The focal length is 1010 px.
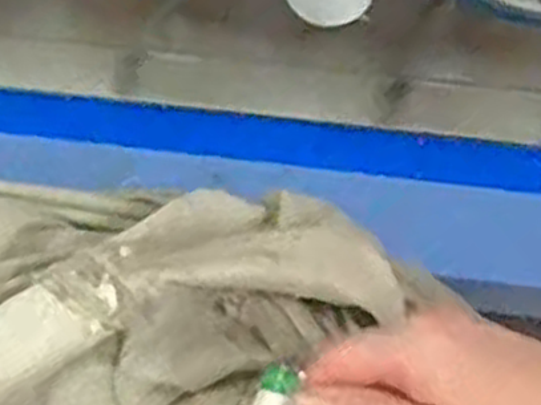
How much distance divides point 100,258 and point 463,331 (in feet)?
0.597

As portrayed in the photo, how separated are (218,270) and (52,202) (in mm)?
153

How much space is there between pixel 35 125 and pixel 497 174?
0.555 meters

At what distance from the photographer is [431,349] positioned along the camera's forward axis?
391 millimetres

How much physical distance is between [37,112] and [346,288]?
30.67 inches

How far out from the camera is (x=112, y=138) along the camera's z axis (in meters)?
1.174

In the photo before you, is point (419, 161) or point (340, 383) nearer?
point (340, 383)

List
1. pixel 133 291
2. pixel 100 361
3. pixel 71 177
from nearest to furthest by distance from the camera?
1. pixel 133 291
2. pixel 100 361
3. pixel 71 177

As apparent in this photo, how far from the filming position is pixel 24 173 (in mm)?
1162

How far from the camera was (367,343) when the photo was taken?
0.408 metres

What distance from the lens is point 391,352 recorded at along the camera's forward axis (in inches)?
15.72

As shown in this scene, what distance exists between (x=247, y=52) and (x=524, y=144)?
347 millimetres

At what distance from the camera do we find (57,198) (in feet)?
1.961

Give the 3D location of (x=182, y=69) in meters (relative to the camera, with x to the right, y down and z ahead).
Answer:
(-0.105, -0.159, 1.204)

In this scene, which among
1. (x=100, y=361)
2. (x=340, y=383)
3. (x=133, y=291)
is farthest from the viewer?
(x=100, y=361)

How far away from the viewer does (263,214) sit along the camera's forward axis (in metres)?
0.578

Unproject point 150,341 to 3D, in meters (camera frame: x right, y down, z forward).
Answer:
(-0.063, 0.073, 0.535)

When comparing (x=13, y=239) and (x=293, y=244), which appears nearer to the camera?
(x=293, y=244)

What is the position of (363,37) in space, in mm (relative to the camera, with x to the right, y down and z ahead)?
(111, -196, 1193)

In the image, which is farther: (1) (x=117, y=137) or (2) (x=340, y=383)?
(1) (x=117, y=137)

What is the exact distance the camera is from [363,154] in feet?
4.014

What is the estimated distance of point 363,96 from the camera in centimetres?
122.0

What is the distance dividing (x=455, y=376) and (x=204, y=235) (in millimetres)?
208
